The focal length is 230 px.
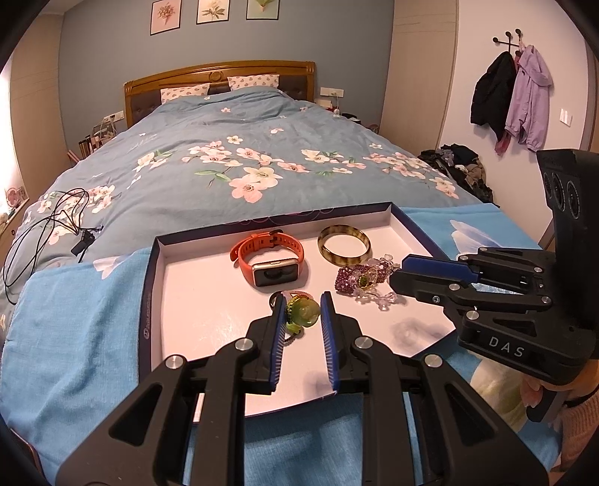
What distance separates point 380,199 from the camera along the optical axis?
526mm

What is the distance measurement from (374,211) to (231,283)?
200 millimetres

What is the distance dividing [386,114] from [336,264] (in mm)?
2577

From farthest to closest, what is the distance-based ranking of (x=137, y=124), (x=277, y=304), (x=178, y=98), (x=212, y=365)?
(x=178, y=98), (x=137, y=124), (x=277, y=304), (x=212, y=365)

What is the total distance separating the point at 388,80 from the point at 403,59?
356 millimetres

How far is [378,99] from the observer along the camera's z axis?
2.14 meters

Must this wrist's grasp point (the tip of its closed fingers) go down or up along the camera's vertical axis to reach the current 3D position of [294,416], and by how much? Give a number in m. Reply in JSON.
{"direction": "down", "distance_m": 0.088}

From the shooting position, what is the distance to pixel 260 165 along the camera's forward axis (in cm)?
55.9

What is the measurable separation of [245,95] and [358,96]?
1.28m

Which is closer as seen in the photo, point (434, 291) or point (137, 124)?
point (434, 291)

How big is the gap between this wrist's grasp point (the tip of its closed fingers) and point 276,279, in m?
0.09

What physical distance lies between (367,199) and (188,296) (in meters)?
0.43

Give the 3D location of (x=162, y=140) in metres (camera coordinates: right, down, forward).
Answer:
(-0.542, -0.392, 0.714)

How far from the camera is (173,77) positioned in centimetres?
139.4

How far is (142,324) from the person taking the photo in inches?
5.44

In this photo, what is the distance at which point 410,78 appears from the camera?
64.95 inches

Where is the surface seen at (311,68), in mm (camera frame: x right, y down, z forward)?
(86, -1627, 1722)

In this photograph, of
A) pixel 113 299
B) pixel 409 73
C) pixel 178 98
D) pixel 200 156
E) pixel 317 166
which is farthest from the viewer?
pixel 409 73

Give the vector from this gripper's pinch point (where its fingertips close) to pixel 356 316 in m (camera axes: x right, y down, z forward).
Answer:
(0.049, 0.033, 0.065)

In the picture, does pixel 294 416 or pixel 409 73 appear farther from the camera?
pixel 409 73

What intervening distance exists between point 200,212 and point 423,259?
38.0 centimetres

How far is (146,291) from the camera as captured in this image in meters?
0.16

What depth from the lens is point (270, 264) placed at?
20.3 cm

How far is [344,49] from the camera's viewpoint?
66.29 inches

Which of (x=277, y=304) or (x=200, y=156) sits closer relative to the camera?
(x=277, y=304)

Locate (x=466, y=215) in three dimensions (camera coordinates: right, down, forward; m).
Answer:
(0.313, -0.049, 0.356)

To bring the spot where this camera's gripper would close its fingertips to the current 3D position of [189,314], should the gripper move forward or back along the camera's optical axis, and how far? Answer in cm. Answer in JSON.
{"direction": "forward", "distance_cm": 5.1}
